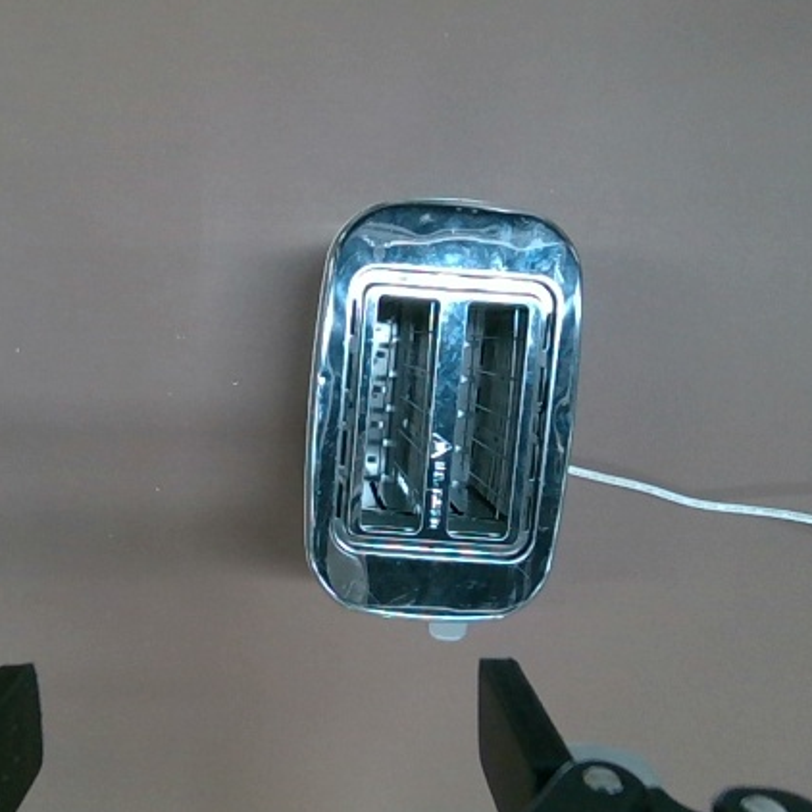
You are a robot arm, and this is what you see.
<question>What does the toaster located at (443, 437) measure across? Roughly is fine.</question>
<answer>about 15cm</answer>
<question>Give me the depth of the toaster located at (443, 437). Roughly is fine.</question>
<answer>about 44cm</answer>
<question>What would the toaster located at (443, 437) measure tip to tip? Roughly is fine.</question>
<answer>about 24cm</answer>
